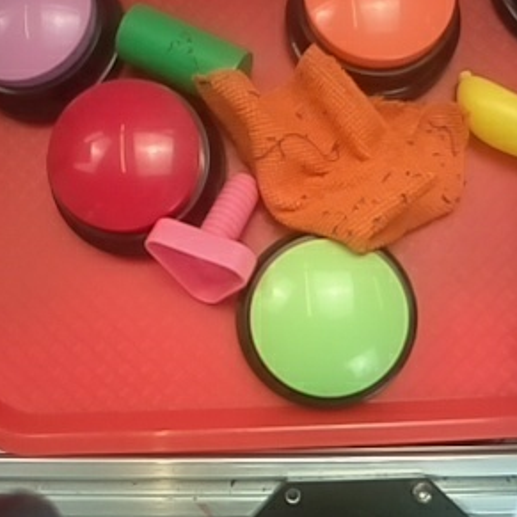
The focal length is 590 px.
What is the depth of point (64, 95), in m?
0.278
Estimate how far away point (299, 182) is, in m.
0.265
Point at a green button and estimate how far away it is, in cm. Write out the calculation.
Location: (327, 315)
Opposite edges: (249, 318), (411, 318)
Size in the image = 411 − 249 = 162 px
Physical size ≈ 7.2 cm
Distance = focal length × physical size / size in the image = 590 × 7.2 / 162 = 26.2 cm
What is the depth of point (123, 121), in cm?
25.3
